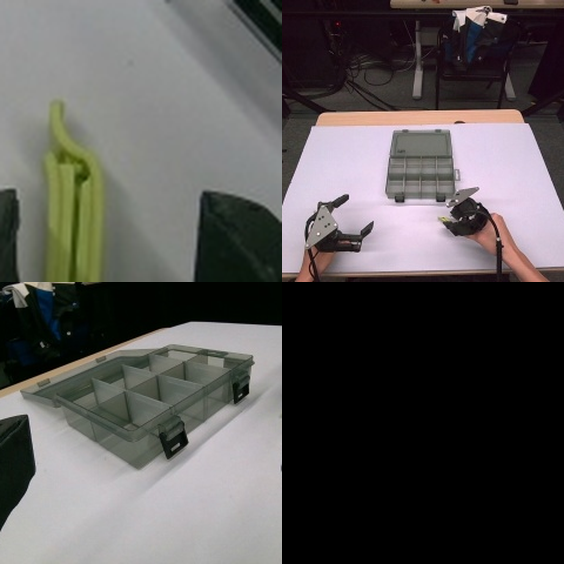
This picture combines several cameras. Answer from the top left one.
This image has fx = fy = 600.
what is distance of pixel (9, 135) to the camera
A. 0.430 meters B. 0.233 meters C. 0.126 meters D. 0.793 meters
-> C
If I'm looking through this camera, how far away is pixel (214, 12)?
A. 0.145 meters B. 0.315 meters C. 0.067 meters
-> A
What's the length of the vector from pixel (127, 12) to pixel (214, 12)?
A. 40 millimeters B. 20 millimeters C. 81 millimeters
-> B
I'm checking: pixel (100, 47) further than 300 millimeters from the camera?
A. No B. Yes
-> A
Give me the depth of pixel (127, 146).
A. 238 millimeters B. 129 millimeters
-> B
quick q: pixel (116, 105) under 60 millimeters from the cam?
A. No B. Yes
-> A
